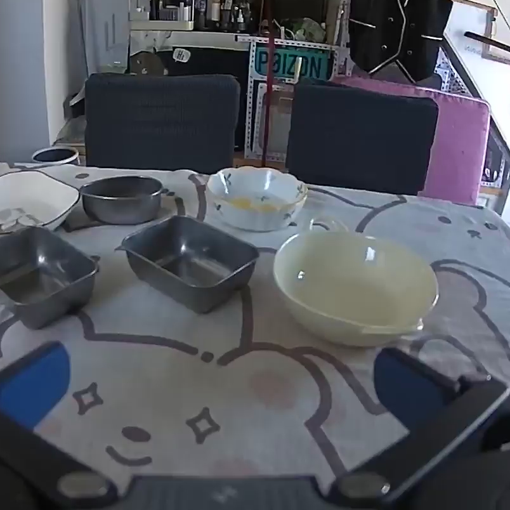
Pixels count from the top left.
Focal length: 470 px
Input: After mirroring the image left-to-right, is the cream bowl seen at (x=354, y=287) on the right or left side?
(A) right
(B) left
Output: (B)
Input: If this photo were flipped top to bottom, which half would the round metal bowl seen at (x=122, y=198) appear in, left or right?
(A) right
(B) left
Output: (B)
